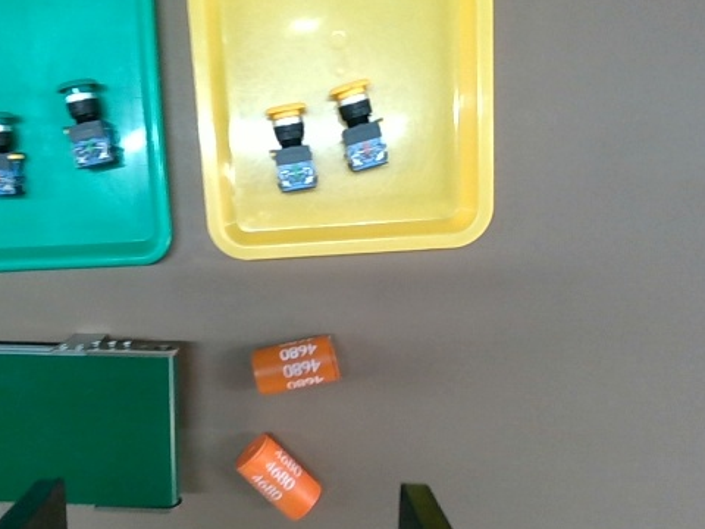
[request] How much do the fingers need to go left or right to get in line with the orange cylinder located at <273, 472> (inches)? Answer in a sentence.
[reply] To line the gripper up with the orange cylinder located at <273, 472>, it needs to move 0.5 in to the right.
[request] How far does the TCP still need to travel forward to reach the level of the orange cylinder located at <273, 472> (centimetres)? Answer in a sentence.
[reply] In the pointing direction, the distance still to close between the jaws and the orange cylinder located at <273, 472> is 38.5 cm.
